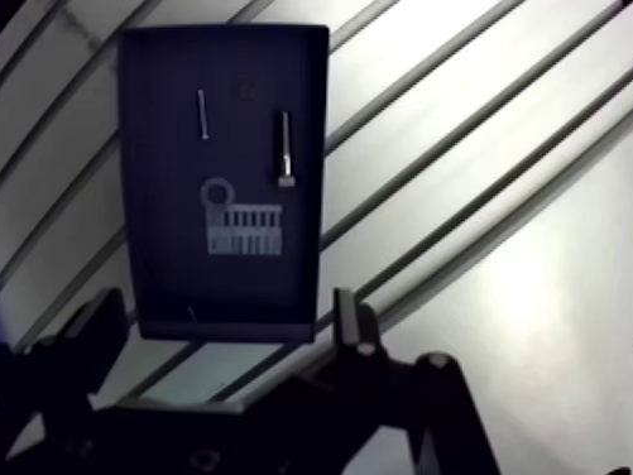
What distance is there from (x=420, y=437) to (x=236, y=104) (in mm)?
238

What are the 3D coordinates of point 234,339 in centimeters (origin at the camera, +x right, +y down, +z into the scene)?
(-5.7, 7.0, 32.7)

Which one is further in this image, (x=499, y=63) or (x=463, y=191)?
(x=463, y=191)

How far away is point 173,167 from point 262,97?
0.074 meters

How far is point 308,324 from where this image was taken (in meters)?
0.332

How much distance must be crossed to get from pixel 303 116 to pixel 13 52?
214 millimetres

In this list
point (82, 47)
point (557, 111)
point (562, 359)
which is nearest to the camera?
point (82, 47)

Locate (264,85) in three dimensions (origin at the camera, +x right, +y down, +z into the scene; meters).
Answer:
(-0.032, -0.095, 0.290)

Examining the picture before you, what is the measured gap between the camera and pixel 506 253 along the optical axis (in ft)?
1.101

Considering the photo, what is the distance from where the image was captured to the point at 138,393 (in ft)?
1.260

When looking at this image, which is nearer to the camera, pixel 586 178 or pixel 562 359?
pixel 586 178

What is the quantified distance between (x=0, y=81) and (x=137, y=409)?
312 mm

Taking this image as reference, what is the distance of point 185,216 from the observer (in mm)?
320

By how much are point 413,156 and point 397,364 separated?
0.216 metres

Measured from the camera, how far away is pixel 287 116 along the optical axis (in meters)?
0.292

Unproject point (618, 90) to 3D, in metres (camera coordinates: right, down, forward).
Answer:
(0.231, -0.114, 0.307)

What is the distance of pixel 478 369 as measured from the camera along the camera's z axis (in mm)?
372

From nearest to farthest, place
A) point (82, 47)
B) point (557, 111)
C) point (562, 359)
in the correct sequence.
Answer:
point (82, 47), point (557, 111), point (562, 359)

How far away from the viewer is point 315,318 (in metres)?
0.324

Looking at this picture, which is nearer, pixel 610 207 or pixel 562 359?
pixel 610 207

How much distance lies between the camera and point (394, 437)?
395mm

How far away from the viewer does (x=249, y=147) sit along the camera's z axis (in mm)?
304

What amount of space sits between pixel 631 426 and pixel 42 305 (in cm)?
58.9
